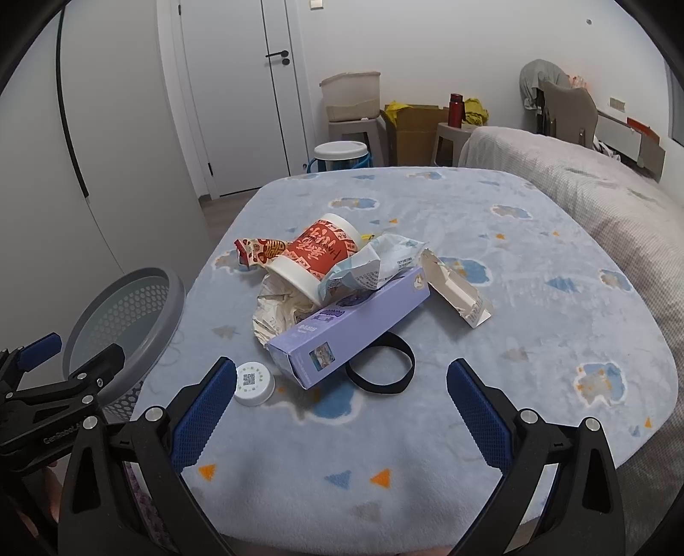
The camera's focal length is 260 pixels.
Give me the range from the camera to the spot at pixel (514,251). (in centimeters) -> 31.7 cm
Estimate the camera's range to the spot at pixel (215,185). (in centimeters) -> 184.8 cm
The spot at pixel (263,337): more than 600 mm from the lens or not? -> no
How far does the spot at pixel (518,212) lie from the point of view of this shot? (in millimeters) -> 401 mm
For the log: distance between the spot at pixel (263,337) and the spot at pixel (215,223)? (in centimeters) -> 160.8 cm
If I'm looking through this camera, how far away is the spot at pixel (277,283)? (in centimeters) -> 23.9 cm
